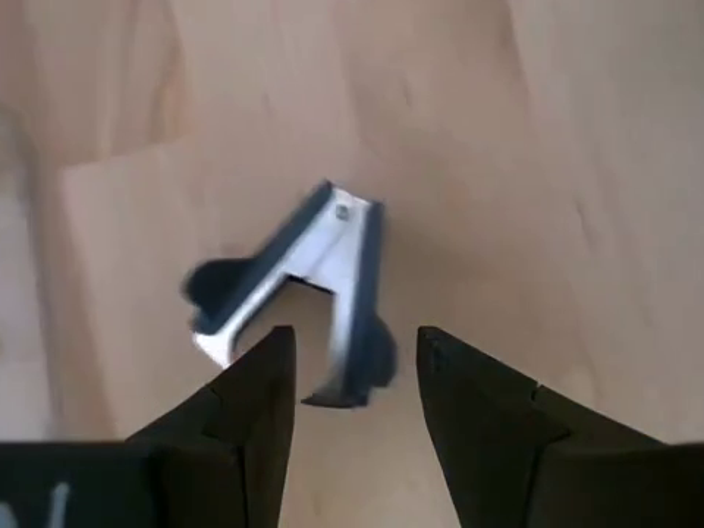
**Give an estimate of the distance between the spot at pixel (159, 323) and the spot at pixel (358, 371).
[A] 0.038 metres
[B] 0.068 metres**
[B] 0.068 metres

**From where the camera sits, does the spot at pixel (408, 373) lie nearer than the spot at pixel (358, 371)?
[A] No
[B] Yes**
[A] No

**Along the optical axis, what's the offset from the spot at pixel (280, 408) to the spot at pixel (159, 323)?
[A] 0.104 metres
[B] 0.056 metres
[C] 0.030 metres
[D] 0.016 metres**
[B] 0.056 metres

